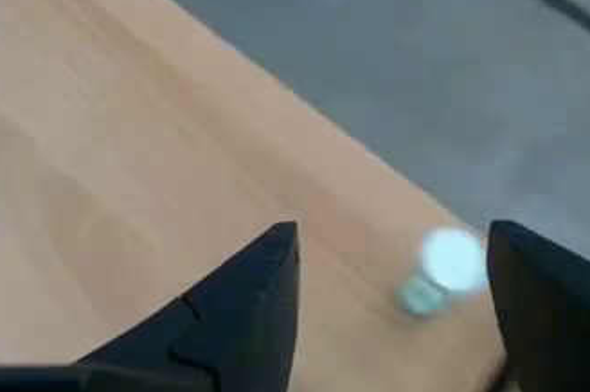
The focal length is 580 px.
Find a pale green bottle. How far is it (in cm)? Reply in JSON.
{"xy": [441, 267], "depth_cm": 23.4}
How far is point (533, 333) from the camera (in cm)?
8.6
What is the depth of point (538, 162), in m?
1.506
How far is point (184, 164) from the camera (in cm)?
30.7
